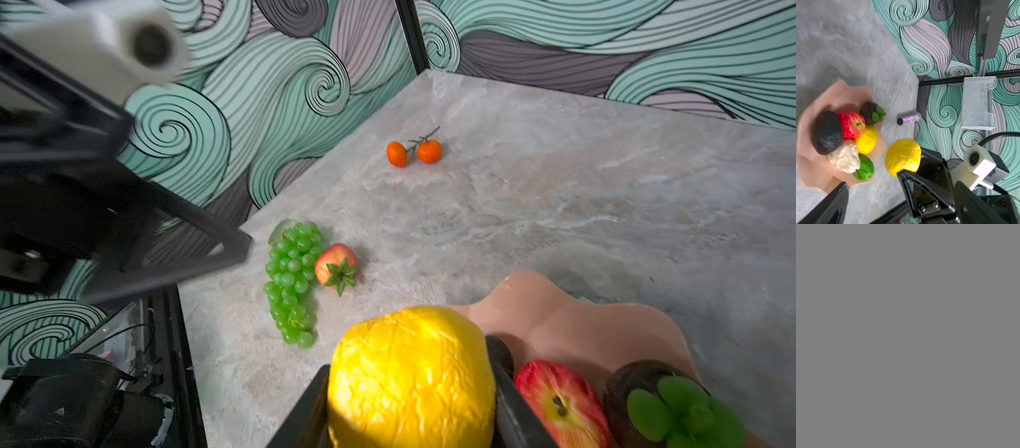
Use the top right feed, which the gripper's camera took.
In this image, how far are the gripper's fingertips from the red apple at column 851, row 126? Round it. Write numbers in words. twenty-two centimetres
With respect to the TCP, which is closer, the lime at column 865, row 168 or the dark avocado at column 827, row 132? the dark avocado
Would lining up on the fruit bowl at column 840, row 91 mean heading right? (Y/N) N
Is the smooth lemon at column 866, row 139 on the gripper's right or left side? left
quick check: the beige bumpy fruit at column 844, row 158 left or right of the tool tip left
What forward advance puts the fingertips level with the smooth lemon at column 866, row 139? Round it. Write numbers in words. twenty-one centimetres
